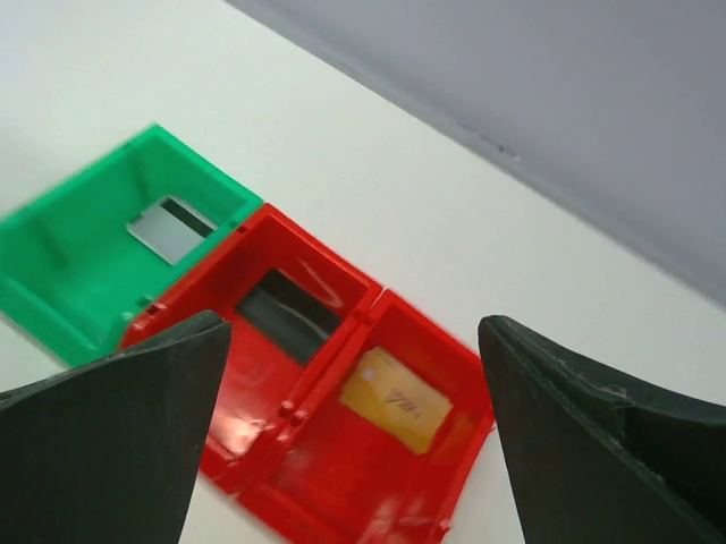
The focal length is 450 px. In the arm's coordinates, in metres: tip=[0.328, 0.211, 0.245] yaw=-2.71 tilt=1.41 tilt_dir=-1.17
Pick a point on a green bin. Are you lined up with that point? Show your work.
Green bin: at (92, 252)
Spot straight below the gripper: (299, 422)
Gap right in the image ≈ -0.182 m
Gap up in the image ≈ 0.145 m
Image right, in the arm's axes = (cos(yaw), sin(yaw)) = (cos(-2.71), sin(-2.71)) = (-0.908, -0.418)
Image up, in the arm's axes = (-sin(yaw), cos(yaw)) = (0.418, -0.908)
Move = gap right * image right + gap up * image up = -0.182 * (-0.908, -0.418) + 0.145 * (0.418, -0.908) = (0.226, -0.056) m
New position = tip + move = (0.328, 0.211) + (0.226, -0.056) = (0.554, 0.155) m
Length of the move = sqrt(0.226^2 + (-0.056)^2) = 0.233 m
Lined up (within 0.02 m)? 0.233 >= 0.02, so no
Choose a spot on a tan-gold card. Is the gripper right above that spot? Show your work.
Tan-gold card: at (381, 391)
Spot straight below the gripper: (299, 422)
Gap right in the image ≈ 0.076 m
Gap up in the image ≈ 0.044 m
Image right, in the arm's axes = (cos(yaw), sin(yaw)) = (cos(-2.71), sin(-2.71)) = (-0.908, -0.418)
Image up, in the arm's axes = (-sin(yaw), cos(yaw)) = (0.418, -0.908)
Move = gap right * image right + gap up * image up = 0.076 * (-0.908, -0.418) + 0.044 * (0.418, -0.908) = (-0.051, -0.072) m
New position = tip + move = (0.328, 0.211) + (-0.051, -0.072) = (0.277, 0.139) m
Length of the move = sqrt((-0.051)^2 + (-0.072)^2) = 0.088 m
Lined up (within 0.02 m)? 0.088 >= 0.02, so no
